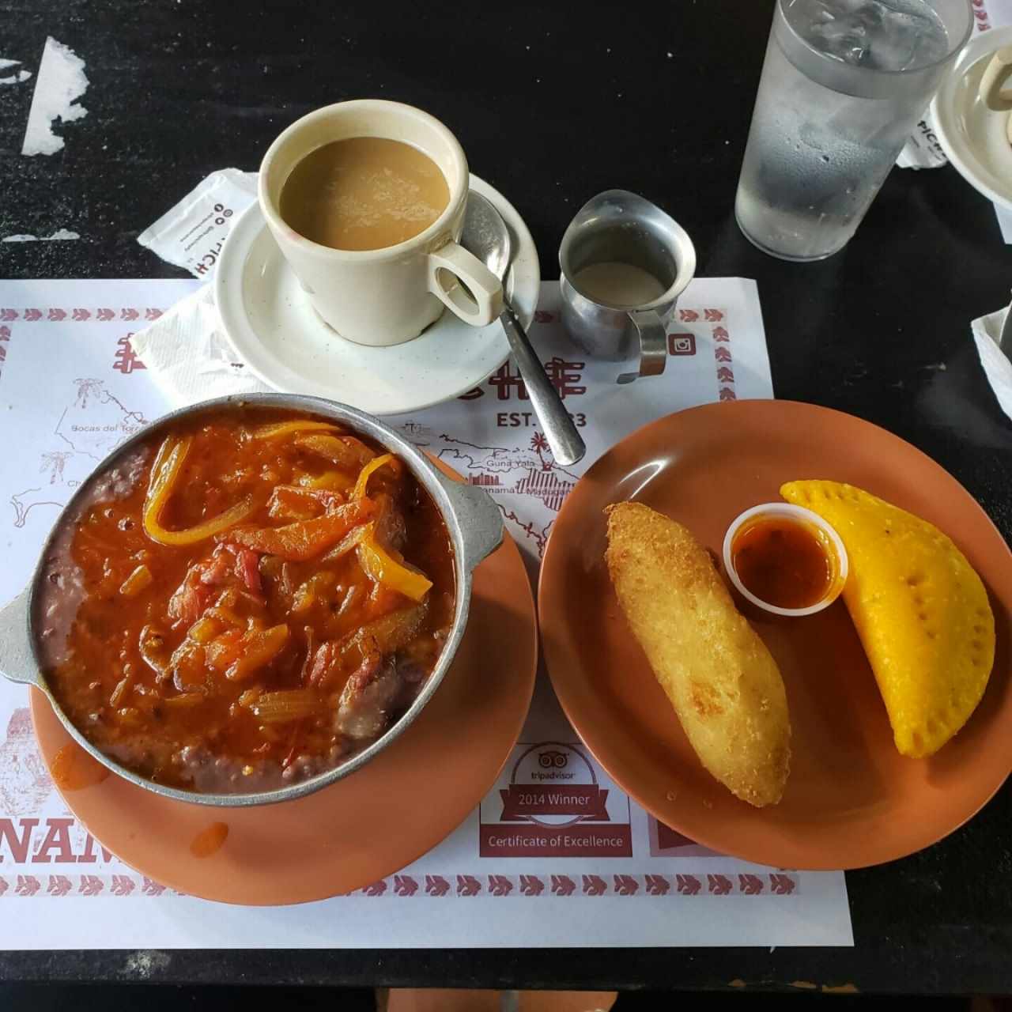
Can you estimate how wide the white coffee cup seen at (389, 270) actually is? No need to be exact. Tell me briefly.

Somewhere near 0.08 m.

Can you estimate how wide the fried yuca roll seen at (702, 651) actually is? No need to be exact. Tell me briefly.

Somewhere near 0.05 m.

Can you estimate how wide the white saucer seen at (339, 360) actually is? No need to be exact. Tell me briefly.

Somewhere near 0.15 m.

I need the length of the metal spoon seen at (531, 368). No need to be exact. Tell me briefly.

About 0.13 m.

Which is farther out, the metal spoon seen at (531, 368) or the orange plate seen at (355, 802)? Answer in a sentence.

That's the metal spoon.

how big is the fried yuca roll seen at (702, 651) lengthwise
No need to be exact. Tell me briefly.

close to 0.14 m

